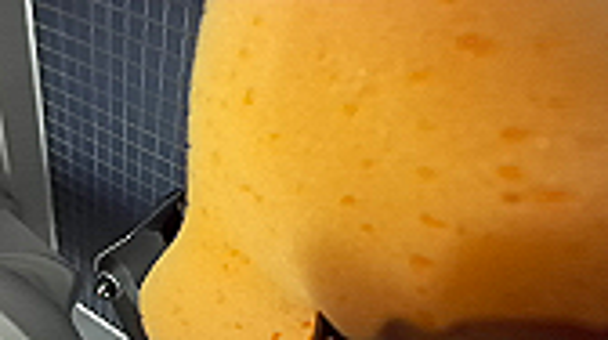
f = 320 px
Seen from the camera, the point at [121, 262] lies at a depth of 0.532 m.
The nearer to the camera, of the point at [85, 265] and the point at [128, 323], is the point at [128, 323].
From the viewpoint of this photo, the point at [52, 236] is 1.088 m away.
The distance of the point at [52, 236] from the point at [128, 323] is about 0.768 m.
